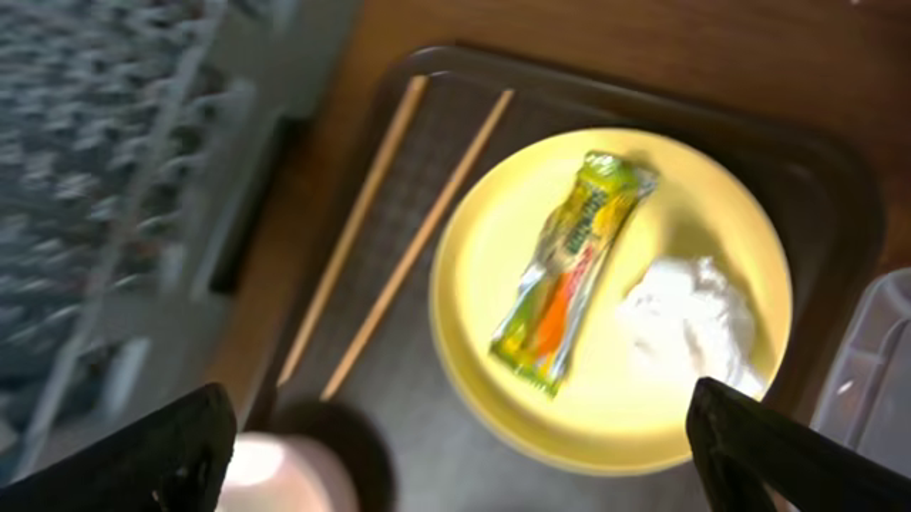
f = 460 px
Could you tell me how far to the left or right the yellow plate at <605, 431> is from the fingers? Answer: It's 8.5 cm to the right.
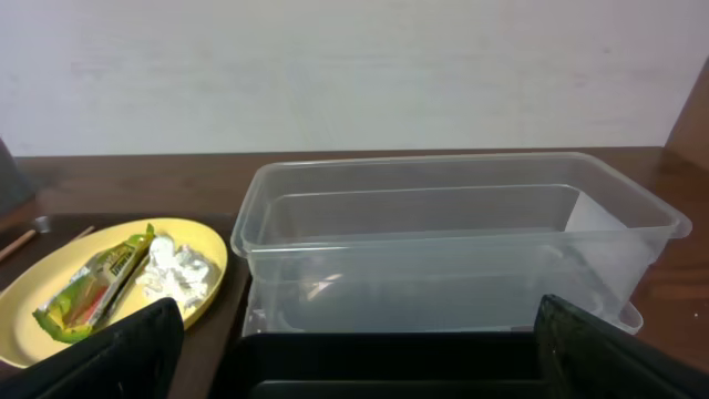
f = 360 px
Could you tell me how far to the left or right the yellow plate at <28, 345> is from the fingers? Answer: It's 25.5 cm to the left.
